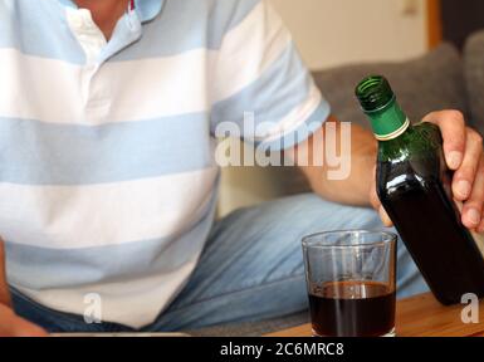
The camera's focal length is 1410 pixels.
(1) am i right that the blue jeans is further from camera than the drinking glass
Yes or no?
Solution: Yes
(2) If I'm looking through this camera, how far away is the spot at <53, 296>? (Unit: m)
Solution: Measured from the camera, the spot at <53, 296> is 1.69m away.
(3) Estimate the camera's range to the spot at <27, 34>. (Unit: m)
Solution: The distance between the lens and the spot at <27, 34> is 1.65m.
(4) Estimate depth: the spot at <91, 220>. (Unit: m)
Solution: The image puts the spot at <91, 220> at a depth of 1.68m.
